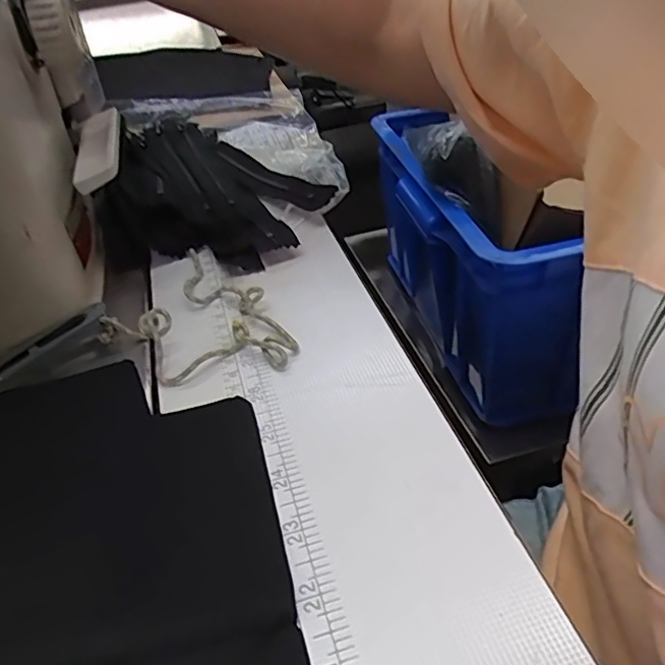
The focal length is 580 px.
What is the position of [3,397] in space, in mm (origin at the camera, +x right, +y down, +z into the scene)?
(-156, 31, 275)

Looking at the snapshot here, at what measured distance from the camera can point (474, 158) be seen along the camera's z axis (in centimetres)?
49.5

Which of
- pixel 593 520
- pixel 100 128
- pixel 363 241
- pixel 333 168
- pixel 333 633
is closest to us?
pixel 333 633

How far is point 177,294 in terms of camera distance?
1.109ft

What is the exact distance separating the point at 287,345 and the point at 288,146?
257mm

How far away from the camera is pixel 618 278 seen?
26.6 cm

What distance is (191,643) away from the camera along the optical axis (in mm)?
184

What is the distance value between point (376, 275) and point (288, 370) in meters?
0.55

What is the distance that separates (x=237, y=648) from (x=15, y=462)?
0.14 meters

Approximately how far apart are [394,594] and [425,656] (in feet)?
0.07

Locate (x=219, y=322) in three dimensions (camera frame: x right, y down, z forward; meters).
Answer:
(-0.062, -0.005, 0.316)

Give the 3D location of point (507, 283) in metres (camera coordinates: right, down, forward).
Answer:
(0.144, -0.040, 0.476)

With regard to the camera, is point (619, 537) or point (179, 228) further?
point (179, 228)

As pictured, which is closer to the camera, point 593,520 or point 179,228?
point 593,520

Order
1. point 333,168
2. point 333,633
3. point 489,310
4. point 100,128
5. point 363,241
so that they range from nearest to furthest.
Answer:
point 333,633
point 100,128
point 333,168
point 489,310
point 363,241

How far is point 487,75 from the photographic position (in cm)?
31.4

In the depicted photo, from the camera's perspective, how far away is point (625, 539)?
261 mm

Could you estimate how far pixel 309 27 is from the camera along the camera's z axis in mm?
1337

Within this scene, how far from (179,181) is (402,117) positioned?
382mm

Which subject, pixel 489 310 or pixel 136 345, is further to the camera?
pixel 489 310

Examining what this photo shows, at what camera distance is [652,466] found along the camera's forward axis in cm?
20.9

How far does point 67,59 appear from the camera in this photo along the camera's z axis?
1.103ft

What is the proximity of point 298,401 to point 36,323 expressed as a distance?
158mm
